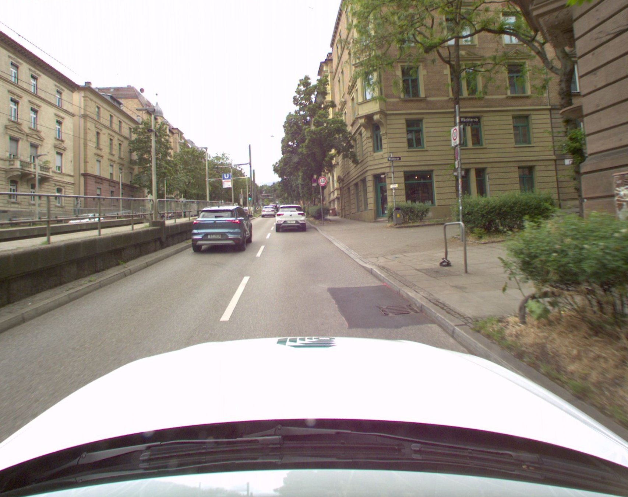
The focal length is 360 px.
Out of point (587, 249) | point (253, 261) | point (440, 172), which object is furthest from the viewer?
point (440, 172)

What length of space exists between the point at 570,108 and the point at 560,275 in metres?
5.91

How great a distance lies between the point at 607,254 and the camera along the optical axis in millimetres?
2645

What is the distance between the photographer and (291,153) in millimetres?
26072

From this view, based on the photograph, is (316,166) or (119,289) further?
(316,166)

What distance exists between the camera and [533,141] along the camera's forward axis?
76.6ft

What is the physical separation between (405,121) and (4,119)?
1266 inches

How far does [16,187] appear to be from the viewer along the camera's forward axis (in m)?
29.3

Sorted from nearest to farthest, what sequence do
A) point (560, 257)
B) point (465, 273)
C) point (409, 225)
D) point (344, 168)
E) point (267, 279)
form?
point (560, 257), point (465, 273), point (267, 279), point (409, 225), point (344, 168)

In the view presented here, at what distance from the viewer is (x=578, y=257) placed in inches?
111

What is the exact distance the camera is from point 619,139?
19.9 feet

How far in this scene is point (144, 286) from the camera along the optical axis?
7.01 meters

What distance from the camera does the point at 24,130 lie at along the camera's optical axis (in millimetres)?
29822

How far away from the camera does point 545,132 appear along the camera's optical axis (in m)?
12.3

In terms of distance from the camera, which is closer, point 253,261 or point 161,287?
point 161,287

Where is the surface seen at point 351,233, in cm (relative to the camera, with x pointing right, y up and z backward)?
(178, 78, -1735)

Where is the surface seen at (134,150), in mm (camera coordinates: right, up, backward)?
(-25566, 13662, -48568)

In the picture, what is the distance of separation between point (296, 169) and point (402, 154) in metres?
8.55

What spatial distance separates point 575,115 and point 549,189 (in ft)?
13.1

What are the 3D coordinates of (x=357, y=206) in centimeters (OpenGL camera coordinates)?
(347, 338, -2871)

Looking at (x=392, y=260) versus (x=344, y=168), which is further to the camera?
(x=344, y=168)

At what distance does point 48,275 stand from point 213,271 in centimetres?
330

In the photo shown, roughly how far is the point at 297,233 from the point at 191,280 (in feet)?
38.8
